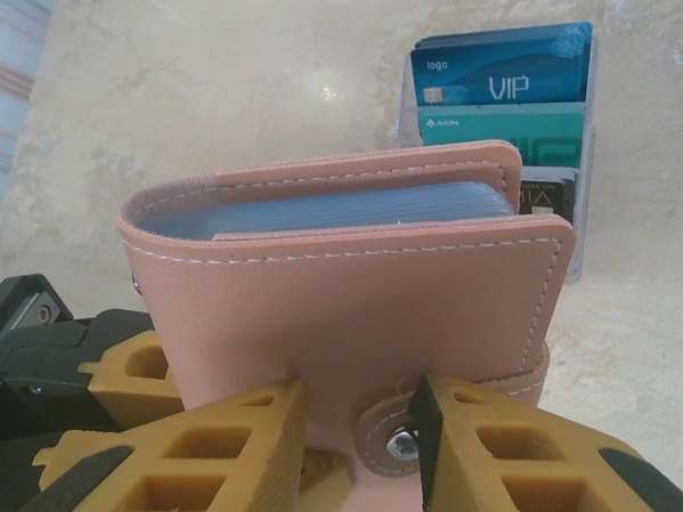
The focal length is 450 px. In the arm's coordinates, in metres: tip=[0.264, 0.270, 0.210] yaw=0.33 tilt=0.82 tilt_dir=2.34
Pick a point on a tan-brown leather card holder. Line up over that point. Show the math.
Tan-brown leather card holder: at (343, 308)
Where the gripper would land: (365, 397)
Error right in the image ≈ 0.007 m (measured in the arm's xy plane; from this camera angle, the point appears left of the landing spot)
Error up in the image ≈ 0.017 m
Image right, in the arm's axes = (cos(yaw), sin(yaw)) = (cos(0.33), sin(0.33)) = (0.946, 0.324)
Image up, in the arm's axes = (-sin(yaw), cos(yaw)) = (-0.324, 0.946)
Move = error right × image right + error up × image up = 0.007 × (0.946, 0.324) + 0.017 × (-0.324, 0.946) = (0.001, 0.018) m
Target = tip + move = (0.264, 0.270) + (0.001, 0.018) = (0.265, 0.288) m
Distance to move = √(0.001² + 0.018²) = 0.018 m
Lined up before moving (within 0.02 m)? 0.018 < 0.02, so yes
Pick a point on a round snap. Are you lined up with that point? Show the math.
Round snap: at (399, 445)
Where the gripper would land: (365, 397)
Error right in the image ≈ 0.004 m
Error up in the image ≈ -0.011 m
Image right, in the arm's axes = (cos(yaw), sin(yaw)) = (cos(0.33), sin(0.33)) = (0.946, 0.324)
Image up, in the arm's axes = (-sin(yaw), cos(yaw)) = (-0.324, 0.946)
Move = error right × image right + error up × image up = 0.004 × (0.946, 0.324) + (-0.011) × (-0.324, 0.946) = (0.007, -0.009) m
Target = tip + move = (0.264, 0.270) + (0.007, -0.009) = (0.271, 0.261) m
Distance to move = √(0.007² + (-0.009)²) = 0.011 m
Lined up (within 0.02 m)? 0.011 < 0.02, so yes
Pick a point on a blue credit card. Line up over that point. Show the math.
Blue credit card: at (502, 73)
Where the gripper would land: (365, 397)
Error right in the image ≈ 0.019 m
Error up in the image ≈ 0.155 m
Image right, in the arm's axes = (cos(yaw), sin(yaw)) = (cos(0.33), sin(0.33)) = (0.946, 0.324)
Image up, in the arm's axes = (-sin(yaw), cos(yaw)) = (-0.324, 0.946)
Move = error right × image right + error up × image up = 0.019 × (0.946, 0.324) + 0.155 × (-0.324, 0.946) = (-0.032, 0.153) m
Target = tip + move = (0.264, 0.270) + (-0.032, 0.153) = (0.232, 0.423) m
Distance to move = √((-0.032)² + 0.153²) = 0.156 m
Lined up before moving (within 0.02 m)? 0.156 ≥ 0.02, so no
